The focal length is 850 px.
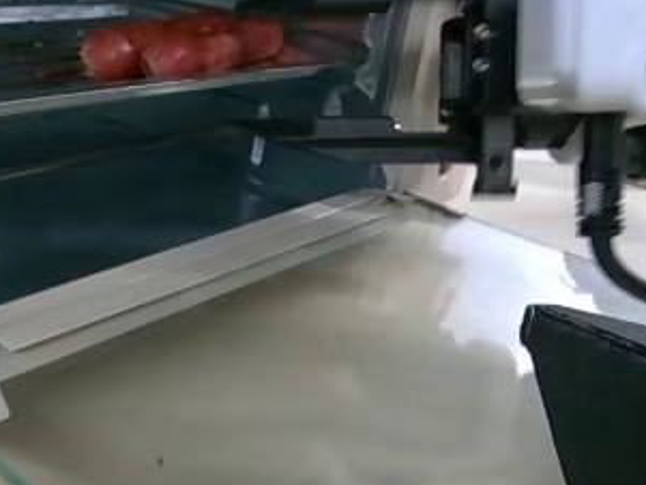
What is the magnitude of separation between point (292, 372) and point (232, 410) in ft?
0.116

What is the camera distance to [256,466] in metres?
0.261

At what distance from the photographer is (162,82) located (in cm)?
33.3

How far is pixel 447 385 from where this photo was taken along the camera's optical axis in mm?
319

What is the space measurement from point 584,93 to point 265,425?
5.52 inches

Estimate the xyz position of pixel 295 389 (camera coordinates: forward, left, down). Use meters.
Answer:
(0.303, 0.010, 0.052)

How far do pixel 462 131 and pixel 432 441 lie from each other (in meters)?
0.104

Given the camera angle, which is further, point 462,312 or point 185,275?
point 462,312

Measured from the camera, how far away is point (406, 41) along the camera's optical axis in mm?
380

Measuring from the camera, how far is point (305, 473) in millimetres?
262

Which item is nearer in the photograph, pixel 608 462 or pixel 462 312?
pixel 608 462

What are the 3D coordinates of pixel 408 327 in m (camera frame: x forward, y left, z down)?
(0.358, -0.034, 0.035)

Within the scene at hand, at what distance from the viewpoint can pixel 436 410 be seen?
0.998ft

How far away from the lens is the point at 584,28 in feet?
0.817

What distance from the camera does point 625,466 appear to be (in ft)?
0.282

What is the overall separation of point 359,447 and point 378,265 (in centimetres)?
14.5
